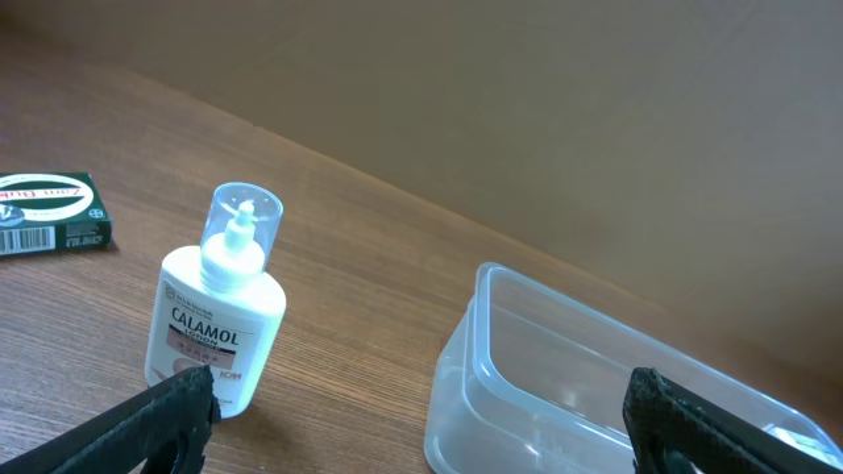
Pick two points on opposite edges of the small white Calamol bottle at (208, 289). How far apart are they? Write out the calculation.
Physical size ≈ 5.9 cm
Endpoints: (161, 273), (283, 316)
Size in pixels = √((283 - 161)² + (316 - 273)²) = 129 px
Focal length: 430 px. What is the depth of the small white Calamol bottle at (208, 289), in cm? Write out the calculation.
Depth = focal length · physical size / size in pixels = 430 · 5.9 / 129 = 19.7 cm
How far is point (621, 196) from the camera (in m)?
0.62
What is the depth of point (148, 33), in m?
0.53
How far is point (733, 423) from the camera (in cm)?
6.7
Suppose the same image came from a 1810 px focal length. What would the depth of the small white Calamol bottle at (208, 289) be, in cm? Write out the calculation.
Depth = focal length · physical size / size in pixels = 1810 · 5.9 / 129 = 82.8 cm
